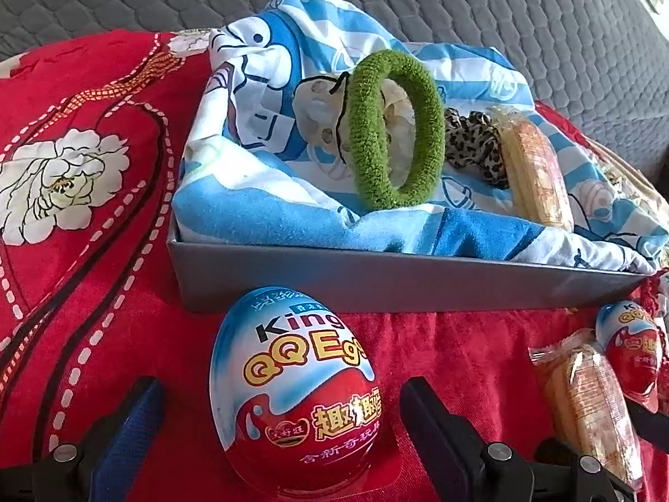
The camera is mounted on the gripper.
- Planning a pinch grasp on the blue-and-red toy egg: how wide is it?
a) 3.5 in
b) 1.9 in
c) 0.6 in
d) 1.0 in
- b)
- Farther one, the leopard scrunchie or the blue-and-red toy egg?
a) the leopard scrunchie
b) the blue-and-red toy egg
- a)
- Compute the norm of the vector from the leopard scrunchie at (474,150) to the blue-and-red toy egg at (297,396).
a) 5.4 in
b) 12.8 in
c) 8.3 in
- c)
